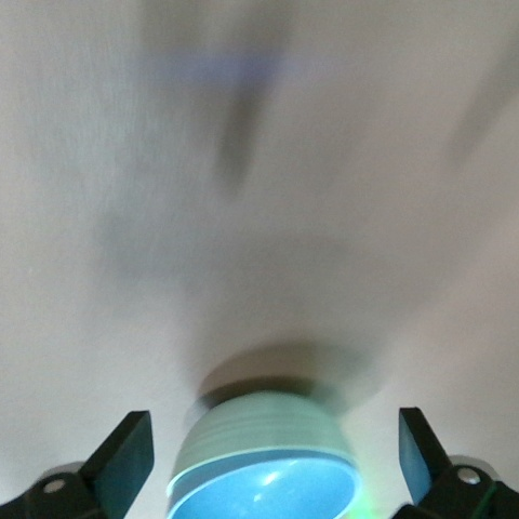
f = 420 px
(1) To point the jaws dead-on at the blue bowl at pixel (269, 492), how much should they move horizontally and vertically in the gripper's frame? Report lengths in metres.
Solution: Left 0.016m, then down 0.140m
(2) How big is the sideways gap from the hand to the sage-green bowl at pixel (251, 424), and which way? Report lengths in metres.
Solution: Left 0.022m
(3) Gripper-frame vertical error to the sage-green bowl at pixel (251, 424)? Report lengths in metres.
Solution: Down 0.054m
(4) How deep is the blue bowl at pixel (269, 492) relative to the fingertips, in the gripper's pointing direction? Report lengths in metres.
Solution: 0.148m
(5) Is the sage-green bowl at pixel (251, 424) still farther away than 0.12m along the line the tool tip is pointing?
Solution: No
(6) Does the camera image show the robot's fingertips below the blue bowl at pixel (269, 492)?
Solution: No
